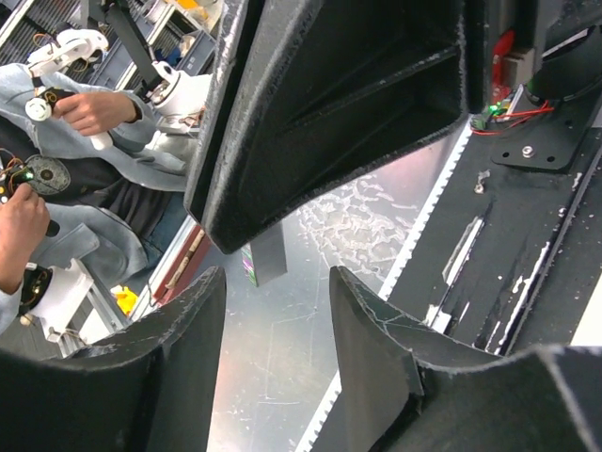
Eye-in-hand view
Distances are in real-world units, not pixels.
Euclidean distance pixel [232, 240] to pixel [588, 186]	0.359m
line length pixel [34, 21] to pixel [290, 379]	3.346m
which farther pixel [34, 21] or pixel [262, 216]	pixel [34, 21]
depth to pixel [290, 379]	0.446m
nearest pick (pixel [122, 312], pixel [232, 240])	pixel [232, 240]
true distance pixel [262, 216] to pixel [404, 309]	0.316m
range to pixel [588, 186]	0.355m
range to pixel [404, 309]	0.400m
